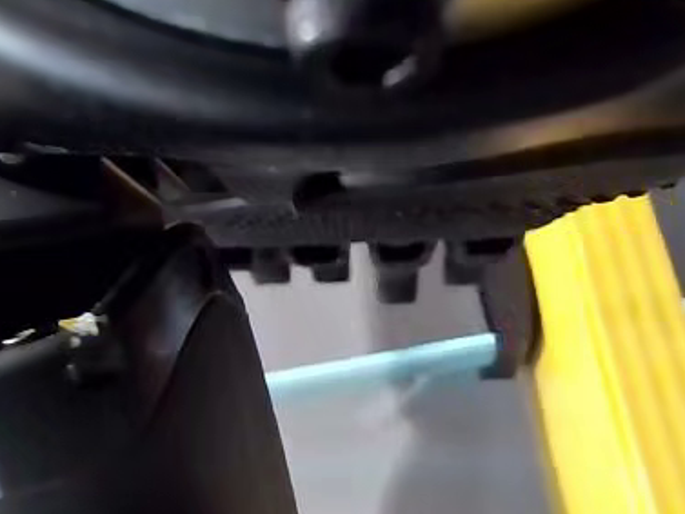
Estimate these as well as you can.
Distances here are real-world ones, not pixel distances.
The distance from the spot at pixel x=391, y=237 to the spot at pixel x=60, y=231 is 2 inches.
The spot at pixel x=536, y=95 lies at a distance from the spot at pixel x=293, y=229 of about 2 inches.
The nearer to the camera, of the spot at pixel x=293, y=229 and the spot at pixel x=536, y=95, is the spot at pixel x=536, y=95.
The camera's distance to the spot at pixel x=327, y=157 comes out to 3 inches.
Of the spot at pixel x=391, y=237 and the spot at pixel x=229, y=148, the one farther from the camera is the spot at pixel x=391, y=237.
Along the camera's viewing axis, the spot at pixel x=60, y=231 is 3 inches out.
